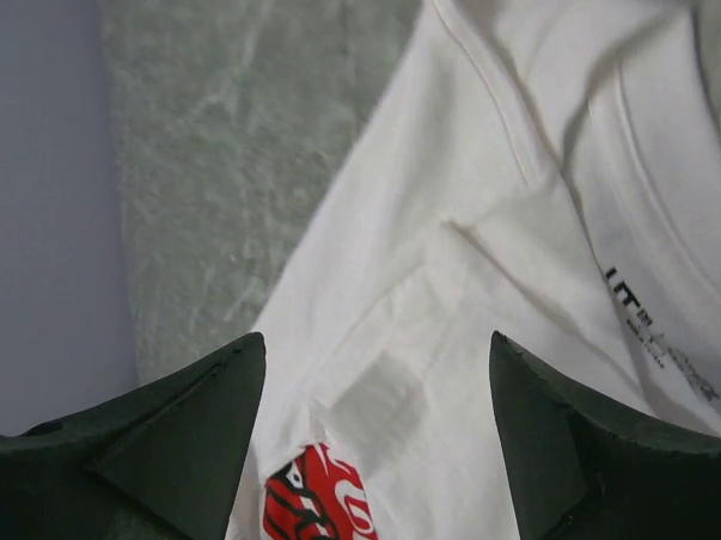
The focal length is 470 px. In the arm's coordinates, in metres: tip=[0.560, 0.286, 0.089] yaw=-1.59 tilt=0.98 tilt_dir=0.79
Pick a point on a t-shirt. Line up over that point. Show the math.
T-shirt: at (538, 190)
Where the gripper would land: (492, 303)
Error right in the picture ≈ 0.017 m
Error up in the picture ≈ 0.045 m
Picture right, in the arm's axes = (cos(yaw), sin(yaw)) = (cos(-1.59), sin(-1.59)) = (-0.019, -1.000)
Picture up, in the arm's axes = (-sin(yaw), cos(yaw)) = (1.000, -0.019)
Move = error right × picture right + error up × picture up = 0.017 × (-0.019, -1.000) + 0.045 × (1.000, -0.019) = (0.045, -0.018) m
New position = tip + move = (0.560, 0.286) + (0.045, -0.018) = (0.605, 0.268) m
Length of the move = √(0.045² + (-0.018)²) = 0.048 m
Lined up already (within 0.02 m)? 0.048 ≥ 0.02, so no
